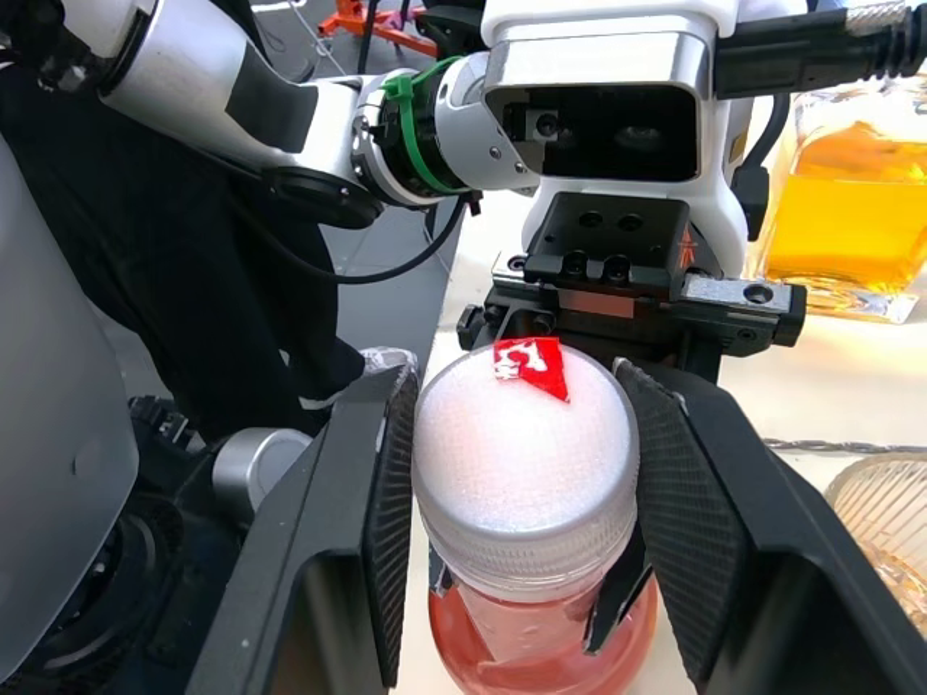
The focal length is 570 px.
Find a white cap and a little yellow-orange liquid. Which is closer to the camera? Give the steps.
White cap: pixel (526, 474), depth ~ 8.5 cm
Little yellow-orange liquid: pixel (850, 216), depth ~ 29.7 cm
Depths: 8.5 < 29.7
Closer to the camera: white cap
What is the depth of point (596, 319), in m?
0.145
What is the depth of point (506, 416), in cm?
8.8
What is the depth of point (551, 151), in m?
0.133
